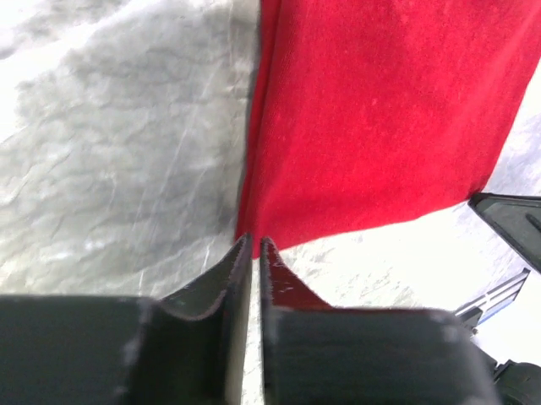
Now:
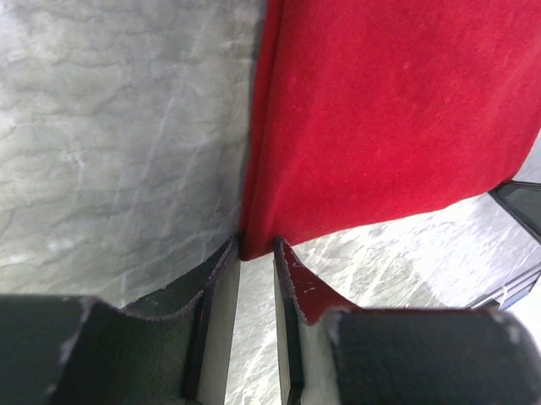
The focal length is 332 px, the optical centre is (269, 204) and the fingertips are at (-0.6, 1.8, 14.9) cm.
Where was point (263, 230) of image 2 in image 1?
[254, 236]
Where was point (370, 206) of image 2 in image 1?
[348, 216]
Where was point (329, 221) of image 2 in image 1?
[312, 229]
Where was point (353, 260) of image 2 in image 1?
[338, 265]
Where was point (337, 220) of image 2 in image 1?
[319, 228]
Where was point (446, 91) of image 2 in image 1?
[410, 121]
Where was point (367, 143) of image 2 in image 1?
[343, 164]
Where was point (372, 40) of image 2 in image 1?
[344, 83]
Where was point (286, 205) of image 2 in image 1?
[273, 215]
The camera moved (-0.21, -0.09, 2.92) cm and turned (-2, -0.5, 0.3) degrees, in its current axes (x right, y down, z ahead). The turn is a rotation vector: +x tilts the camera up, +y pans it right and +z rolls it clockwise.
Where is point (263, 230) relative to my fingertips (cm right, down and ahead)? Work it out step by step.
In image 1: (254, 236)
Lens distortion: small
Corrected for the turn = (254, 236) rotated by (2, 0.5, -0.3) degrees = (257, 224)
Parallax in x = 257 − 263 = -6 px, too small to triangulate
Depth ≈ 15.0 cm
Right of the camera = (x − centre x) × depth / focal length = (263 − 269) × 15.0 / 332 = -0.3 cm
Down from the camera = (y − centre y) × depth / focal length = (230 − 204) × 15.0 / 332 = 1.2 cm
Offset = (right, down, depth) − fingertips = (-0.3, 1.2, 15.0) − (-0.6, 1.8, 14.9) = (0.3, -0.6, 0.1) cm
Between the fingers? maybe
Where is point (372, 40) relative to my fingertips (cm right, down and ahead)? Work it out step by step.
In image 1: (344, 83)
Lens distortion: small
Corrected for the turn = (344, 83) rotated by (2, 0.5, -0.3) degrees = (347, 69)
Parallax in y = 69 − 40 = 29 px
Pixels from centre = 69 − 204 = -135 px
Depth = (focal length × move down − pixels from centre × move ahead) / parallax = (332 × (-0.09) − (-135) × 2.92) / 29 = (-29.88 − (-394.2)) / 29 = 364.32 / 29 = 12.6 cm
Right of the camera = (x − centre x) × depth / focal length = (372 − 269) × 12.6 / 332 = 3.9 cm
Down from the camera = (y − centre y) × depth / focal length = (40 − 204) × 12.6 / 332 = -6.2 cm
Offset = (right, down, depth) − fingertips = (3.9, -6.2, 12.6) − (-0.6, 1.8, 14.9) = (4.5, -8.0, -2.3) cm
Between the fingers? no
